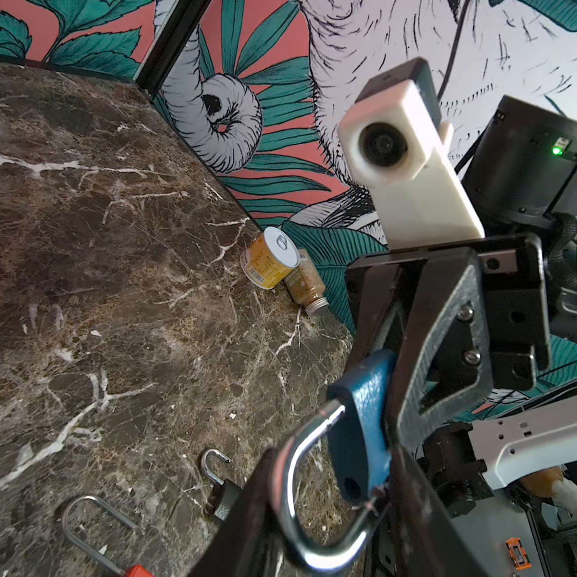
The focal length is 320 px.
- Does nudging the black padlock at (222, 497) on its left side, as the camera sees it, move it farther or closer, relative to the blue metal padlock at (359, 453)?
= closer
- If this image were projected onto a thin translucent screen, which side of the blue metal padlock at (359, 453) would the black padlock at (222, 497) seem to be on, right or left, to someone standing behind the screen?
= right
